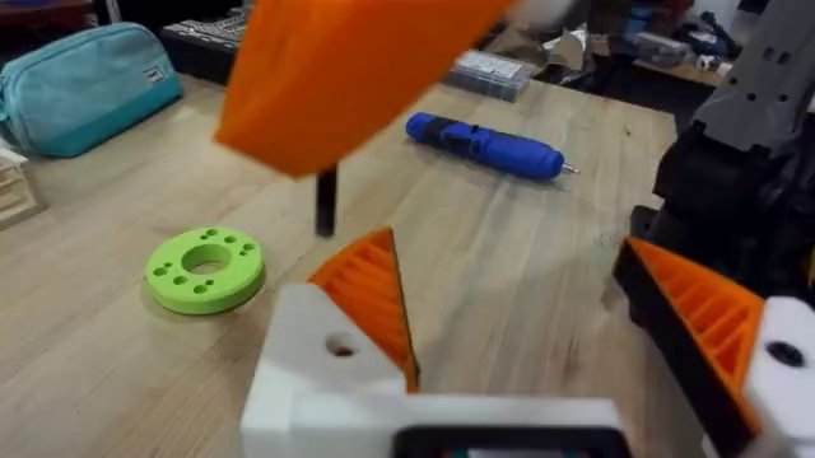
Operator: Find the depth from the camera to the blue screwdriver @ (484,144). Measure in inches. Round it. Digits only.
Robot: 22
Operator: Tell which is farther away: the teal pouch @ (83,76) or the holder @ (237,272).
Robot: teal pouch
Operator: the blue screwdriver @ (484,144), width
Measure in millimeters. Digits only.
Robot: 43
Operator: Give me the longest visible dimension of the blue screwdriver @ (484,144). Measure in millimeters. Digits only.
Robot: 228
